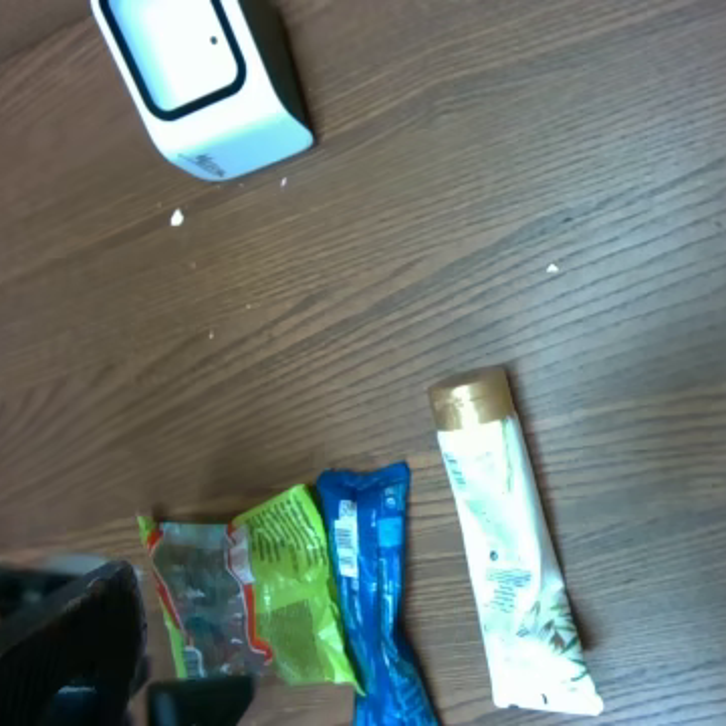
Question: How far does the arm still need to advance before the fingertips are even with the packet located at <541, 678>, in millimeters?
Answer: 199

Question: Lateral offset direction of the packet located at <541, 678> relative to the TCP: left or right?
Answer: right

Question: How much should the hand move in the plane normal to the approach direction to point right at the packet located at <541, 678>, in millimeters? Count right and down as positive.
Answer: 54, 259

